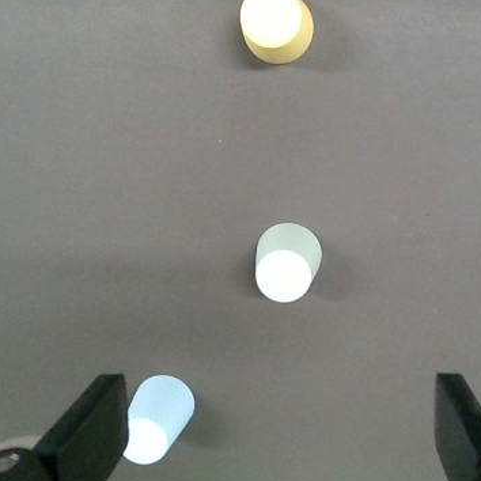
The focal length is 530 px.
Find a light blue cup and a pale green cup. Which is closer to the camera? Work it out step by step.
Light blue cup: pixel (161, 420), depth: about 58.5 cm
Pale green cup: pixel (287, 262), depth: about 52.7 cm
Depths: 52.7 < 58.5
Closer: pale green cup
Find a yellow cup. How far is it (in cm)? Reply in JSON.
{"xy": [276, 23], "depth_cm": 48.1}
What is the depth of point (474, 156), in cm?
58.7
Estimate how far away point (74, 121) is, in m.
0.595
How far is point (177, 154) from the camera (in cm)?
59.8
